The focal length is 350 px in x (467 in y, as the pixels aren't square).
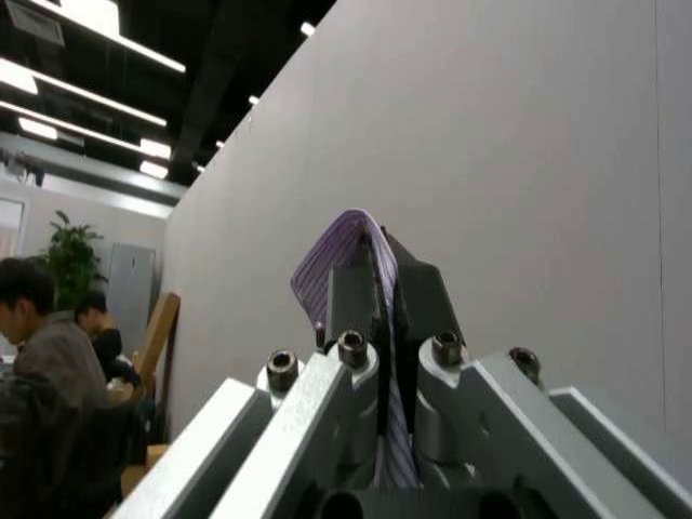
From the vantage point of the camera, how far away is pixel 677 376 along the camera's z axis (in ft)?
1.604

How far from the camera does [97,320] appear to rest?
2.500m

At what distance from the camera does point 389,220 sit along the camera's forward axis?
99.2 cm

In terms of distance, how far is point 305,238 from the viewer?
1.479 m

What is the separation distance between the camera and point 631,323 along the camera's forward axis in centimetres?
53.8

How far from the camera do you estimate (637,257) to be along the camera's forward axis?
541 mm

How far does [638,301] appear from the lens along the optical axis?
1.751ft

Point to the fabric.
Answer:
[344, 243]
